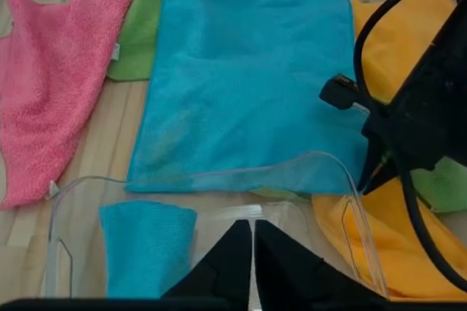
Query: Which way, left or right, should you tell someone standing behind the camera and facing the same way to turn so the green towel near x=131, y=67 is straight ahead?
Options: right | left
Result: left
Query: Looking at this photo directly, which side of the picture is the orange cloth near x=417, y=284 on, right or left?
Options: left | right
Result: right
